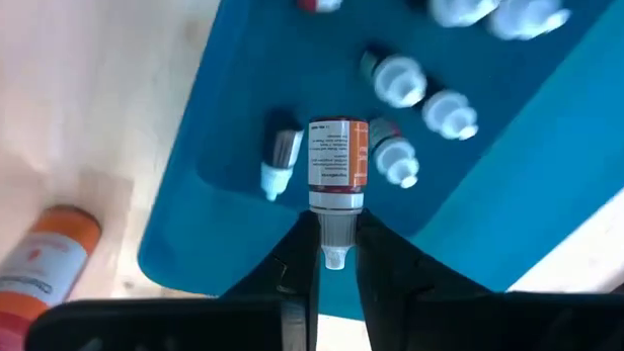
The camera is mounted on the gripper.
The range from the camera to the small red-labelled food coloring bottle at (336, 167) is 0.098 metres.
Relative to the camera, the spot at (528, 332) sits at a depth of 0.035 metres.
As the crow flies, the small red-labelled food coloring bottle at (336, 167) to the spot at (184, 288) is 0.200 metres.
